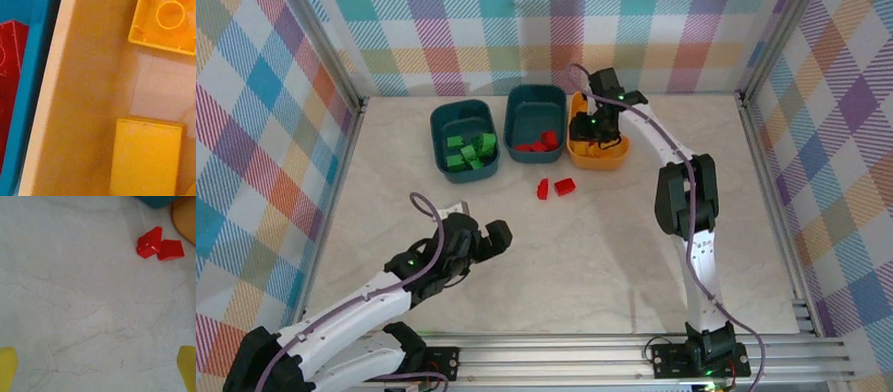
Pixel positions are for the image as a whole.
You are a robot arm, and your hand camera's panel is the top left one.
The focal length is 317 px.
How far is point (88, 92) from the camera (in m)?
0.135
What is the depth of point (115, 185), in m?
0.152
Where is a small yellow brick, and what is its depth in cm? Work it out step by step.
Location: (148, 161)
Edge pixels: (113, 158), (178, 168)
Size in pixels = √((178 − 113)² + (168 − 158)²) = 66 px
Actual size ≈ 3.1 cm
Distance from the camera = focal length × actual size ÷ size in pixels = 317 × 3.1 ÷ 66 = 14.9 cm
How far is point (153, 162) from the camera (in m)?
0.147
